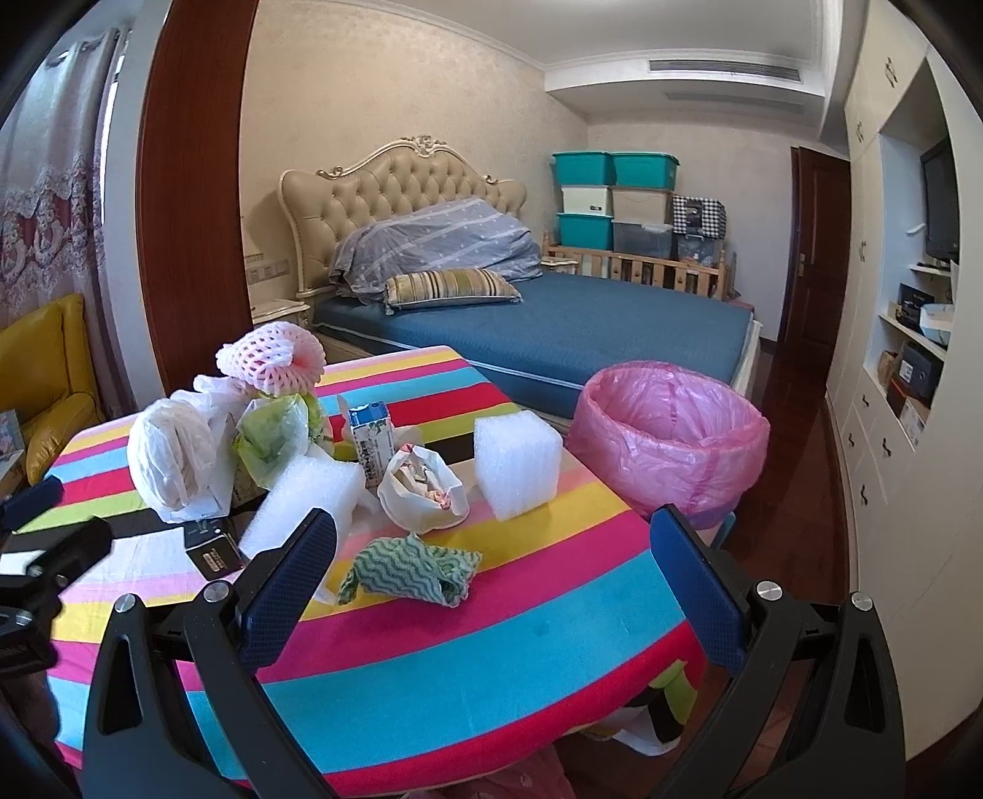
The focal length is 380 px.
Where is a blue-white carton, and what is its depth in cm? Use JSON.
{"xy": [372, 440], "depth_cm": 27.6}
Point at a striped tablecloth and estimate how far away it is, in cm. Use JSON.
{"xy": [492, 670], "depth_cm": 16.6}
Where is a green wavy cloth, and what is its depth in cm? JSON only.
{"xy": [412, 569], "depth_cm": 19.7}
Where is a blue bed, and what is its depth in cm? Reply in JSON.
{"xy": [553, 326], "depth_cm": 122.3}
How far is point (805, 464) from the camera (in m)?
1.427
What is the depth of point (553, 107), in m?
2.892
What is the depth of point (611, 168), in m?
2.756
